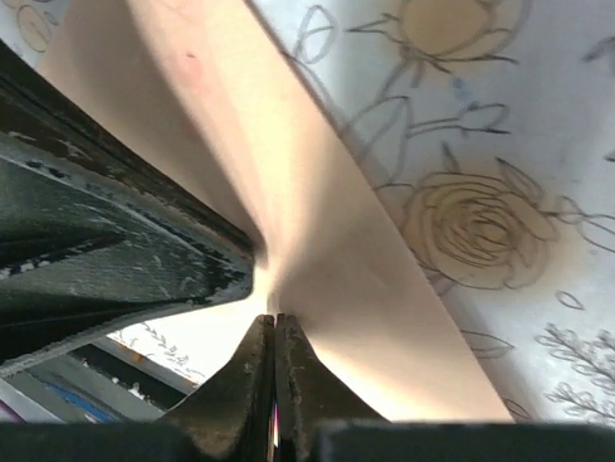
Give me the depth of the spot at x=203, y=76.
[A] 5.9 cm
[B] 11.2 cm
B
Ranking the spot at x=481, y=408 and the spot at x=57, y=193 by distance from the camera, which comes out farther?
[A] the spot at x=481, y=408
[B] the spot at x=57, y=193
A
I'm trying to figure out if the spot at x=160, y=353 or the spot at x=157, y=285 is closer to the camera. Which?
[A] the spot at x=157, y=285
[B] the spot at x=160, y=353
A
